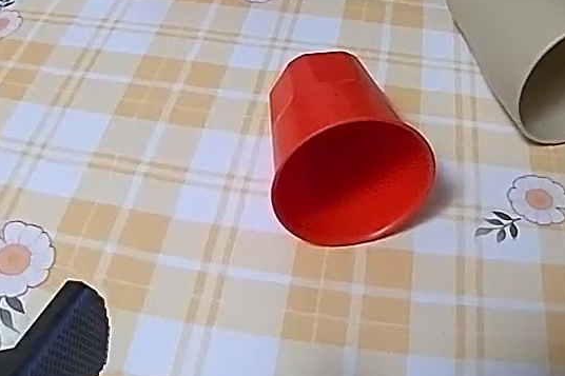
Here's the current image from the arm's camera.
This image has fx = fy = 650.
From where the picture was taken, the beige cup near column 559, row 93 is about 342 millimetres away.
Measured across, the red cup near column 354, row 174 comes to 62 millimetres.
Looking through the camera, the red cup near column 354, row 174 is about 286 millimetres away.
